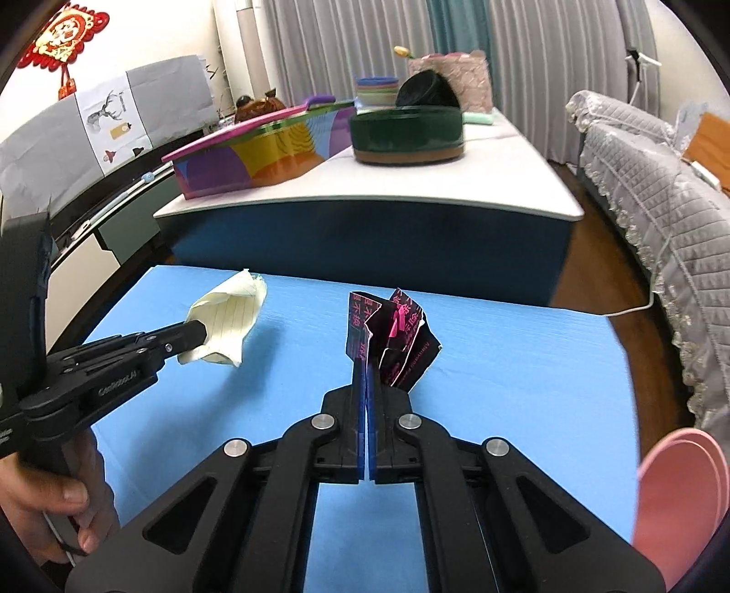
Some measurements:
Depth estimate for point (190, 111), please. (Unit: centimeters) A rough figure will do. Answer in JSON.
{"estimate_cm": 110}
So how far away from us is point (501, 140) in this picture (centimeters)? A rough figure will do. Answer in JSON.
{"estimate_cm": 37}
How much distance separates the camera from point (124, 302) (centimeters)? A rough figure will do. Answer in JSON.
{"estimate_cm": 36}
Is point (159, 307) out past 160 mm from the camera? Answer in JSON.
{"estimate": true}
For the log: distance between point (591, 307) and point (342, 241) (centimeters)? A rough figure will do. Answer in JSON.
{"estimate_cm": 73}
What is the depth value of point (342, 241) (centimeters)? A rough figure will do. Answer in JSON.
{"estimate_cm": 27}
